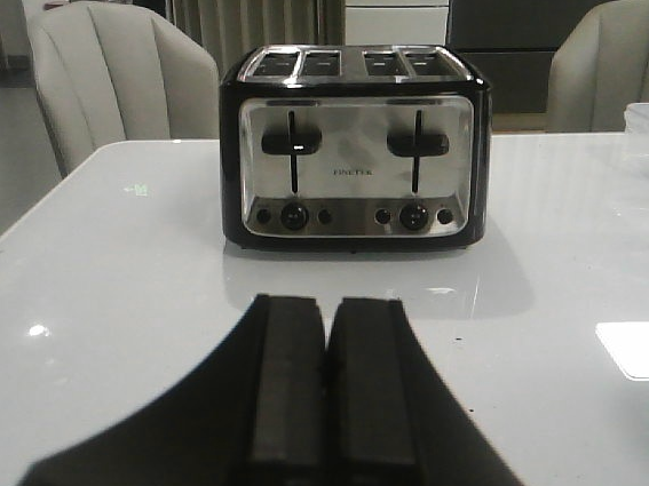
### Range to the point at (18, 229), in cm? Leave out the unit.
62.8

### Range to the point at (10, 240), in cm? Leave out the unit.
60.3

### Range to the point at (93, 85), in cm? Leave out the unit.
141.0

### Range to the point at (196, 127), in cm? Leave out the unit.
162.0

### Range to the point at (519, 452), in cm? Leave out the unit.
34.6

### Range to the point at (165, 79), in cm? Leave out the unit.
156.5

